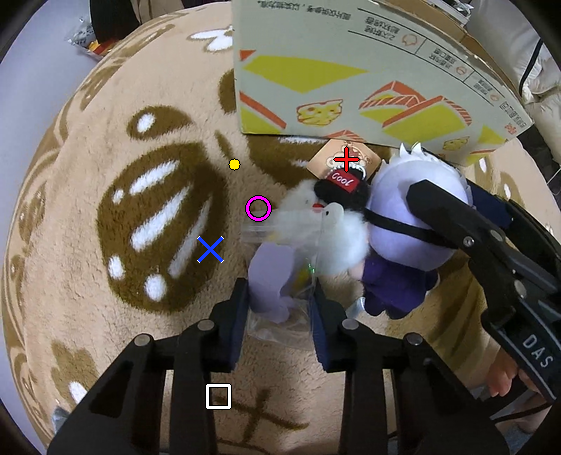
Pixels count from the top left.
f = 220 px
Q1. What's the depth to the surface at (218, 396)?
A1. 11.5 centimeters

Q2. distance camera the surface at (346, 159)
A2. 14.6 centimeters

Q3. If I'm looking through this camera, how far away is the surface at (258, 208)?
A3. 13.9 centimeters

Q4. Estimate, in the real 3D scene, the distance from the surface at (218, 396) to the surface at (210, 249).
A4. 10.7 centimeters

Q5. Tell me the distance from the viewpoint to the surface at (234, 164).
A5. 14.1 centimeters

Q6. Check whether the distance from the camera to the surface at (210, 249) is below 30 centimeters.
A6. Yes

